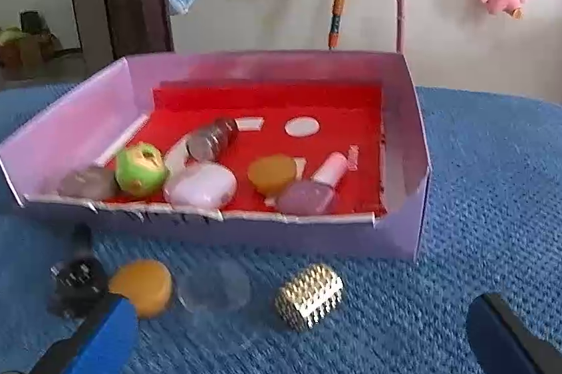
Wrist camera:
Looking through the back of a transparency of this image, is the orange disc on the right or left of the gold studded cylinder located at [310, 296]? right
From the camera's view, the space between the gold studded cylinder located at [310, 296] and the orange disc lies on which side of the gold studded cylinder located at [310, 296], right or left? left
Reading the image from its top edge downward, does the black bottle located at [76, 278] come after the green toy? yes
